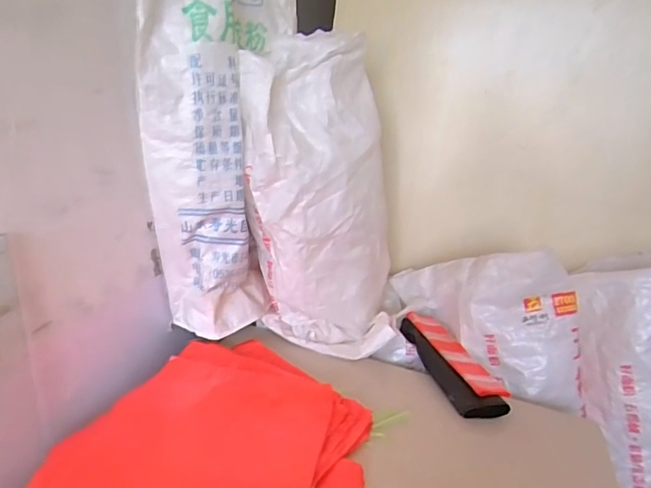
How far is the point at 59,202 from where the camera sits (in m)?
0.705

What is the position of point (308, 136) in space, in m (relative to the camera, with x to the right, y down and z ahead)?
(-0.034, -0.210, 0.925)

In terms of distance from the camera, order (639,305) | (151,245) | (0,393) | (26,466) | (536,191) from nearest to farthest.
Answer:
(0,393) → (26,466) → (151,245) → (639,305) → (536,191)

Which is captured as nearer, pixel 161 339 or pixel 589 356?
pixel 161 339

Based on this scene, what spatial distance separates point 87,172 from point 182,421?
448mm

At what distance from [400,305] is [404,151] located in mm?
414

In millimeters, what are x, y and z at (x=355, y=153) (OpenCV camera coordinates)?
(58, -181, 946)

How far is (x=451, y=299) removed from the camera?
113.8cm

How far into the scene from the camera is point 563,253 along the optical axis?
119.8 cm

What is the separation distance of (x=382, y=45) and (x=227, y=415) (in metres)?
0.908

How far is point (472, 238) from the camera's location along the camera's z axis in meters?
1.321

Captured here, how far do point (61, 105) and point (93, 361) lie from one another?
17.51 inches

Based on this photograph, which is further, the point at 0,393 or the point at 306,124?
the point at 306,124

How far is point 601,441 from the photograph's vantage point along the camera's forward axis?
0.862 m

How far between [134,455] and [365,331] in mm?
584

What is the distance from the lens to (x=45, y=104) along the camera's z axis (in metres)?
0.641

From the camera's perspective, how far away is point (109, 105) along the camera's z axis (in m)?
0.744

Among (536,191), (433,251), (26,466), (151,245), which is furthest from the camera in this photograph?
(433,251)

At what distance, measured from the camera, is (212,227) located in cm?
90.8

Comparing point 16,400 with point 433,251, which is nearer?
point 16,400

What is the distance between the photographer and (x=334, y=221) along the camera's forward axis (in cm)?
96.2

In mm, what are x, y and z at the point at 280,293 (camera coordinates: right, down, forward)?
(-100, 109, 1025)

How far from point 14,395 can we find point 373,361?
2.331 ft
